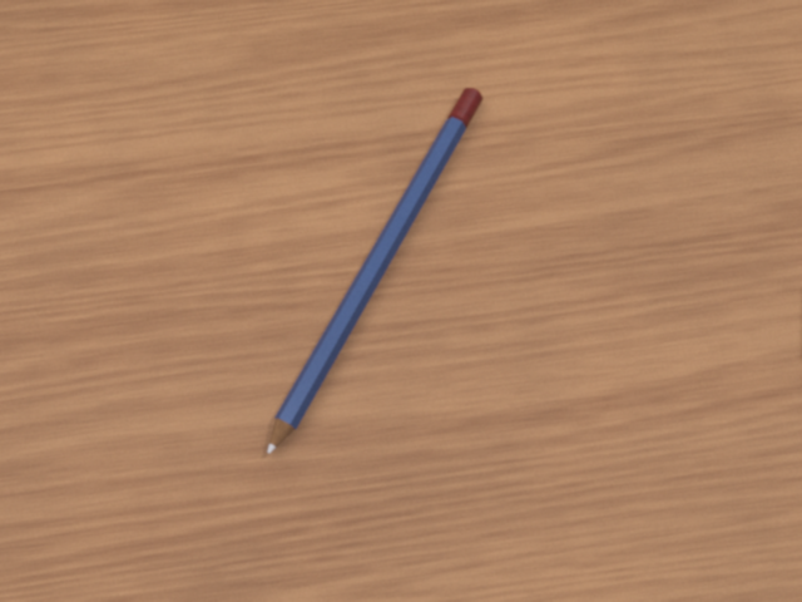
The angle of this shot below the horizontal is 69°.
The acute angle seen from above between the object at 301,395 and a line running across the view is 63°.
